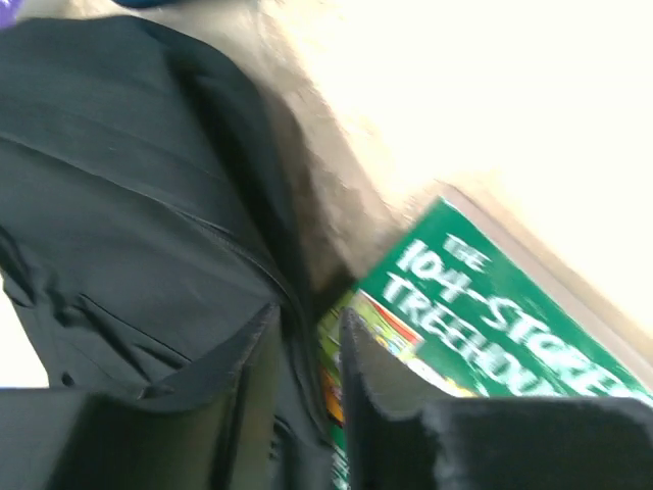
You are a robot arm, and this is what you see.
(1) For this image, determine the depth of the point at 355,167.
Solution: About 211 mm.
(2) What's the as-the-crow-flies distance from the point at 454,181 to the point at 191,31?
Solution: About 172 mm.
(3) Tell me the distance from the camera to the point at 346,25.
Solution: About 190 mm.
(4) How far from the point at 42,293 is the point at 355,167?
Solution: About 275 mm.
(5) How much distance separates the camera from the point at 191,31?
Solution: About 227 mm.
